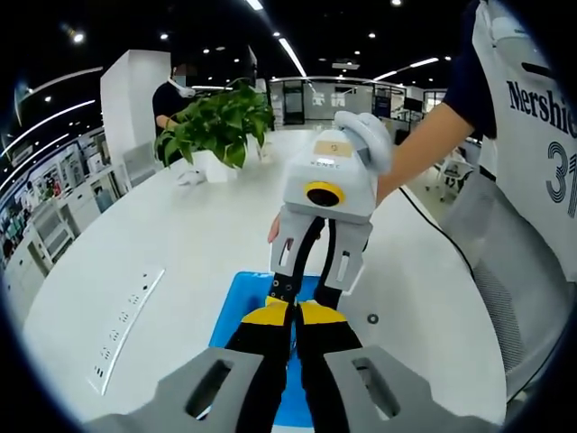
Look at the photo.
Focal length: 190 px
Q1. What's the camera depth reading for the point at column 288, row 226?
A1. About 0.176 metres.

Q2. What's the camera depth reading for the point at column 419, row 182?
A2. About 2.400 metres.

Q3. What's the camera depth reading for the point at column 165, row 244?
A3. About 0.352 metres.

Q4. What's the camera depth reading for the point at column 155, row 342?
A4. About 0.169 metres.

